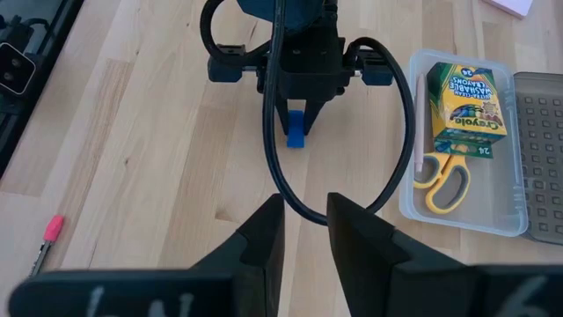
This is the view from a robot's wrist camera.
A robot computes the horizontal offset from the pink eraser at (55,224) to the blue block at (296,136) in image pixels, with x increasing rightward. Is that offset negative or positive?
Positive
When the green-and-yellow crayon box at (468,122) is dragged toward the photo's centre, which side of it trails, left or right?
Right
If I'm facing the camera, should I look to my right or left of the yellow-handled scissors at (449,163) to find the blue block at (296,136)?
Right
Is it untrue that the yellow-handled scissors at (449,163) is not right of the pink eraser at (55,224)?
Yes
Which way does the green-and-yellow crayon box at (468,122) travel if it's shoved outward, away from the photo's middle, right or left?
Right
